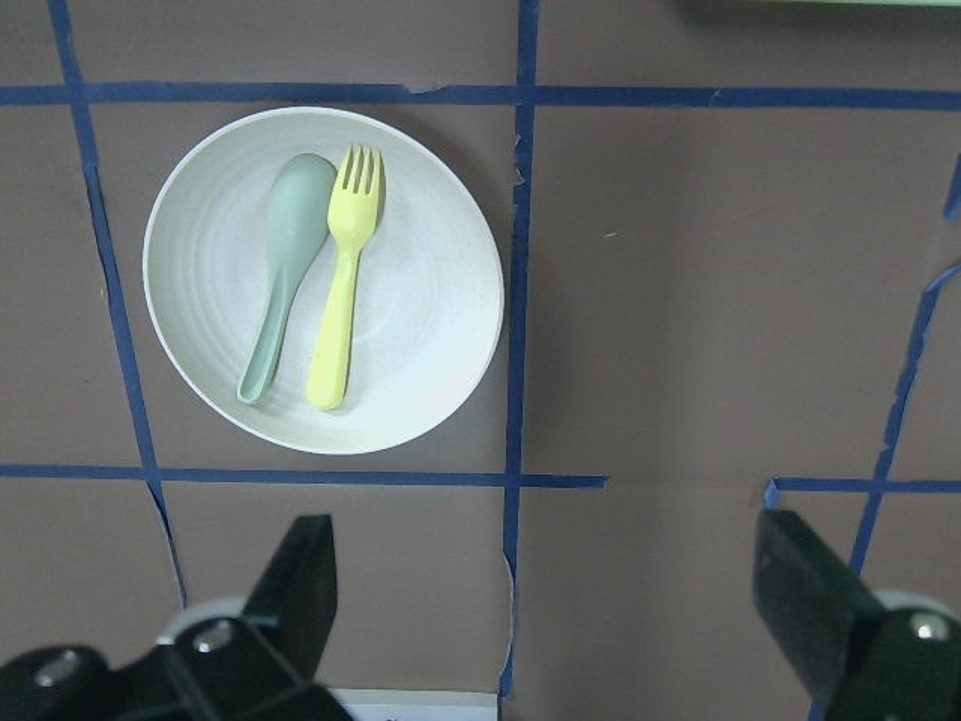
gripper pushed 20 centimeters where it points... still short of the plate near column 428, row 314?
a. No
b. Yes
b
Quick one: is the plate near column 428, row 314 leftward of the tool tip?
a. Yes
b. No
a
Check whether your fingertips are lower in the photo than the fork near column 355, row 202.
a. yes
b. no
a
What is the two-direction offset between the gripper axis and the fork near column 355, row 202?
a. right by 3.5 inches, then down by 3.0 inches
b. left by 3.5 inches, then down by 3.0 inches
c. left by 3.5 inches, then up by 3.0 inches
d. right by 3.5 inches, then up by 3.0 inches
c
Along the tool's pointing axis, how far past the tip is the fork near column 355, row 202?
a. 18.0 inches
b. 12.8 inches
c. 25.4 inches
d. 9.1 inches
d
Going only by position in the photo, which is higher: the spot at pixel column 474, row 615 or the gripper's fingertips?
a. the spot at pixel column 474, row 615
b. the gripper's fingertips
b
